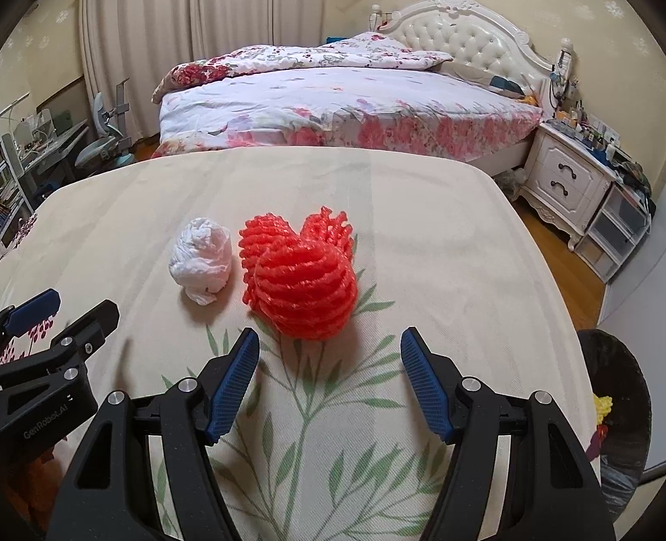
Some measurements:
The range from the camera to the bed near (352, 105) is 0.475 metres.
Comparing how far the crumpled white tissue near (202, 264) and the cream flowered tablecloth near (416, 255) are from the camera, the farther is the cream flowered tablecloth.
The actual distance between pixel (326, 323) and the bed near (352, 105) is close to 0.521 metres.
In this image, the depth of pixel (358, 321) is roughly 0.141 metres.
